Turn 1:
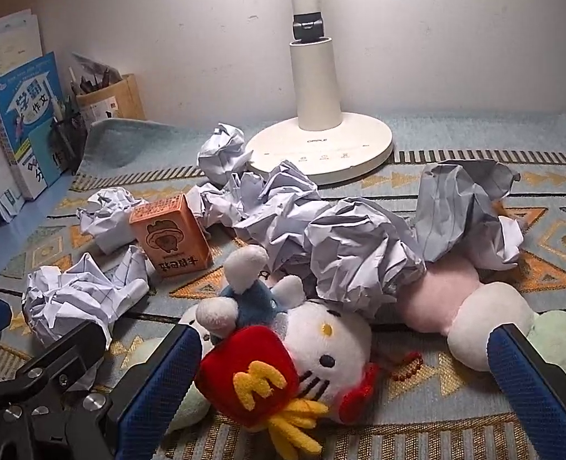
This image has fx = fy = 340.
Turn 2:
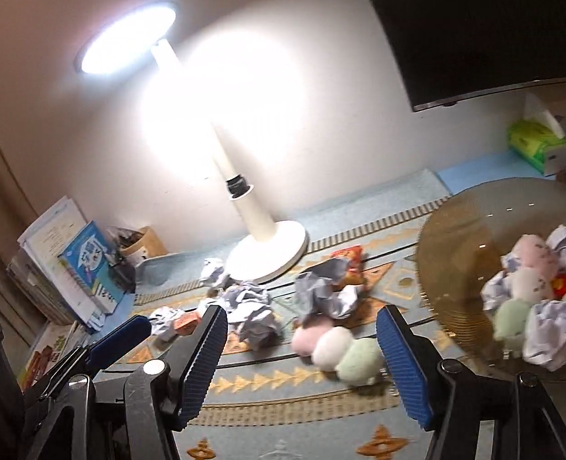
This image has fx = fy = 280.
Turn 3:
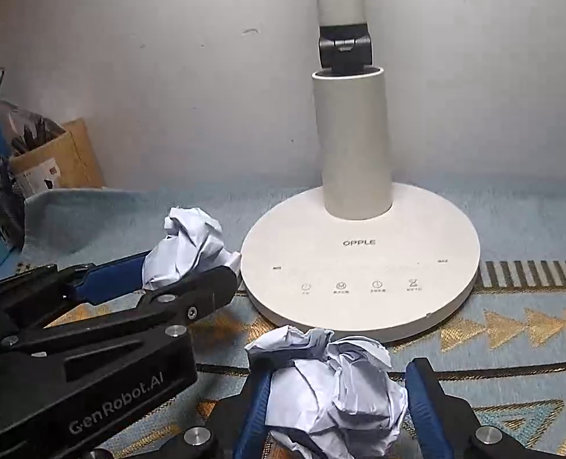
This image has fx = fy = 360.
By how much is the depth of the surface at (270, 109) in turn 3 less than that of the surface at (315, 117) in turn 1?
2.7 inches.
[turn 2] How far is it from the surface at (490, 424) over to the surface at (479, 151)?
19.2 inches.
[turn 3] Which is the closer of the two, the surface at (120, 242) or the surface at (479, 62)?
The surface at (479, 62).
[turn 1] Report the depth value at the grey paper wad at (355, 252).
5.6 inches.
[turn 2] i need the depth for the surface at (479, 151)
17.4 inches.
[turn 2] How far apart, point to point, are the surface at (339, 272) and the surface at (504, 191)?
9.2 inches.
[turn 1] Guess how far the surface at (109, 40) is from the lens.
16.5 inches.
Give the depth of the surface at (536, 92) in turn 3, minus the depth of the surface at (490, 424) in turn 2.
3.1 inches.
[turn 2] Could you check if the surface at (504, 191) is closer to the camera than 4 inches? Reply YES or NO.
NO.
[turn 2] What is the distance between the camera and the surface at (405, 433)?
7.0 inches.
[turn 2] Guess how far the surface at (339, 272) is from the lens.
12.8 inches.
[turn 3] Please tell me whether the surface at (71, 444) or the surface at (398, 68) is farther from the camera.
The surface at (398, 68).
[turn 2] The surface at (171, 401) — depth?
2.6 inches.
